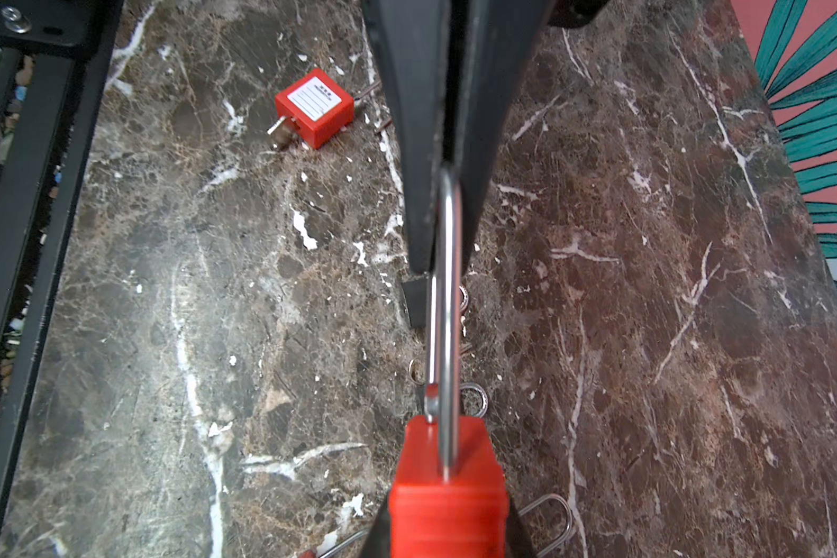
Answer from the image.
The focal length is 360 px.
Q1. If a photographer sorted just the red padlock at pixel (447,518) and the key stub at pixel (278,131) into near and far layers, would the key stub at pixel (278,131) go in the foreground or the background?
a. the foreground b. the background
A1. b. the background

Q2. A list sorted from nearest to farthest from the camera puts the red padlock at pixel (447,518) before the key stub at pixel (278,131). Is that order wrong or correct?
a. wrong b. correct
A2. b. correct

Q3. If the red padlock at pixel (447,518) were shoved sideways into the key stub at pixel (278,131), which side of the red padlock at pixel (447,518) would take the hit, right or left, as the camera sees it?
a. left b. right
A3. a. left

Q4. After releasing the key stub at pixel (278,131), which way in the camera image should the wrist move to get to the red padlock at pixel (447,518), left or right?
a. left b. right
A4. b. right

